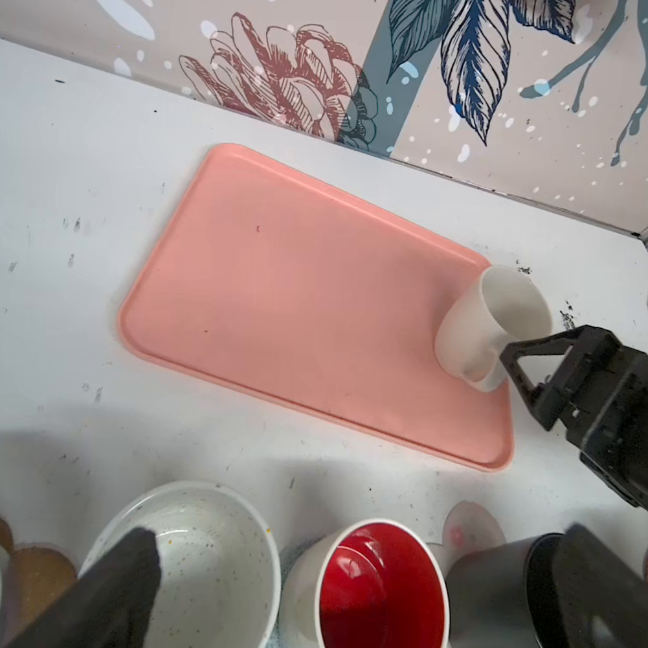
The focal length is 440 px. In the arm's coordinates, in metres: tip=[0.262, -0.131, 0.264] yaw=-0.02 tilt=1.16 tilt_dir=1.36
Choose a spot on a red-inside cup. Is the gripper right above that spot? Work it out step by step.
Red-inside cup: pixel (384, 600)
Going straight down, the gripper lands at: (200, 617)
Error right in the image ≈ 0.127 m
Error up in the image ≈ 0.012 m
Image right, in the arm's axes = (cos(yaw), sin(yaw)) = (cos(-0.02), sin(-0.02)) = (1.000, -0.020)
Image up, in the arm's axes = (-sin(yaw), cos(yaw)) = (0.020, 1.000)
Move = error right * image right + error up * image up = 0.127 * (1.000, -0.020) + 0.012 * (0.020, 1.000) = (0.127, 0.009) m
Goal = tip + move = (0.262, -0.131) + (0.127, 0.009) = (0.389, -0.122) m
Length of the move = sqrt(0.127^2 + 0.009^2) = 0.127 m
Lined up (within 0.02 m)? 0.127 >= 0.02, so no
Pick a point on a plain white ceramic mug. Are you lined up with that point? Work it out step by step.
Plain white ceramic mug: pixel (501, 295)
Going straight down, the gripper lands at: (200, 617)
Error right in the image ≈ 0.234 m
Error up in the image ≈ 0.249 m
Image right, in the arm's axes = (cos(yaw), sin(yaw)) = (cos(-0.02), sin(-0.02)) = (1.000, -0.020)
Image up, in the arm's axes = (-sin(yaw), cos(yaw)) = (0.020, 1.000)
Move = error right * image right + error up * image up = 0.234 * (1.000, -0.020) + 0.249 * (0.020, 1.000) = (0.239, 0.244) m
Goal = tip + move = (0.262, -0.131) + (0.239, 0.244) = (0.501, 0.113) m
Length of the move = sqrt(0.239^2 + 0.244^2) = 0.342 m
Lined up (within 0.02 m)? 0.342 >= 0.02, so no
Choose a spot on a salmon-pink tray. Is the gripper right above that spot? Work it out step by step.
Salmon-pink tray: pixel (294, 295)
Going straight down, the gripper lands at: (200, 617)
Error right in the image ≈ 0.043 m
Error up in the image ≈ 0.251 m
Image right, in the arm's axes = (cos(yaw), sin(yaw)) = (cos(-0.02), sin(-0.02)) = (1.000, -0.020)
Image up, in the arm's axes = (-sin(yaw), cos(yaw)) = (0.020, 1.000)
Move = error right * image right + error up * image up = 0.043 * (1.000, -0.020) + 0.251 * (0.020, 1.000) = (0.048, 0.250) m
Goal = tip + move = (0.262, -0.131) + (0.048, 0.250) = (0.310, 0.119) m
Length of the move = sqrt(0.048^2 + 0.250^2) = 0.255 m
Lined up (within 0.02 m)? 0.255 >= 0.02, so no
